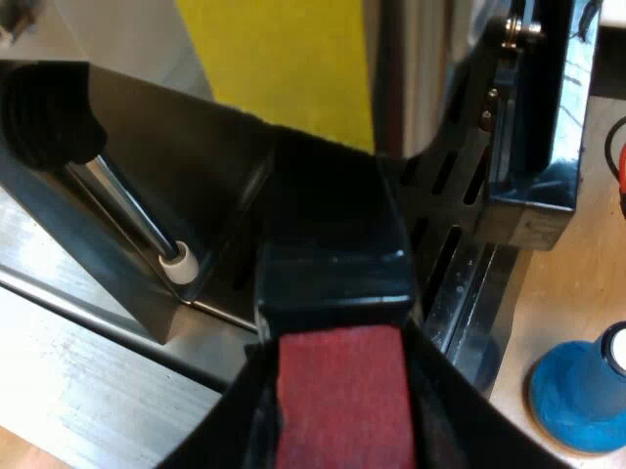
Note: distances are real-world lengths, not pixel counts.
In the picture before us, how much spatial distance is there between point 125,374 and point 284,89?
0.20 m

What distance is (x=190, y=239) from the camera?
245 millimetres

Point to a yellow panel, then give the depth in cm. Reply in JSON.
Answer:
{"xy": [284, 59], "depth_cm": 7.5}

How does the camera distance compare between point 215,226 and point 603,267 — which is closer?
point 215,226

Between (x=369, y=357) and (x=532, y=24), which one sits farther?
(x=532, y=24)

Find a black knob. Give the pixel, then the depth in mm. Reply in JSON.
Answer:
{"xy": [44, 117], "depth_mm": 147}

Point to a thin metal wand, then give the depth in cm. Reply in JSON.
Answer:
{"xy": [132, 215], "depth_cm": 19.7}

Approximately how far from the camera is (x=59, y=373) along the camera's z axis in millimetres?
252

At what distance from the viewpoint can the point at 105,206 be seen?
0.635 ft

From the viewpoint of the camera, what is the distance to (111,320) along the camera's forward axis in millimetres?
259

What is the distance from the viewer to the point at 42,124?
5.77 inches

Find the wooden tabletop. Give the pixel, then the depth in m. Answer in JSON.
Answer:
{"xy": [577, 274], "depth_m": 0.308}

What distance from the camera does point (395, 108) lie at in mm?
75

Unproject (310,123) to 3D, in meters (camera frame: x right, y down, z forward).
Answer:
(-0.001, -0.018, 0.083)

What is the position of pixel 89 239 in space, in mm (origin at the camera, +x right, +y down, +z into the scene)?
(-75, -3, 195)

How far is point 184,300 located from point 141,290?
0.092 ft

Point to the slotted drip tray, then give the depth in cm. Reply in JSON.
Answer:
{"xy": [445, 200], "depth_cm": 27.1}

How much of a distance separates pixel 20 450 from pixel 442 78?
11.58 inches

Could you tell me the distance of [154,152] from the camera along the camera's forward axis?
206 millimetres

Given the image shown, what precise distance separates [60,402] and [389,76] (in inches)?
8.86

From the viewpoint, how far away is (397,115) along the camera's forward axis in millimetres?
76

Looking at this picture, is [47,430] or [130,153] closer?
[130,153]

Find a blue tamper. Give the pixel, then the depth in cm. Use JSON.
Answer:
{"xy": [577, 396], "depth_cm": 25.2}
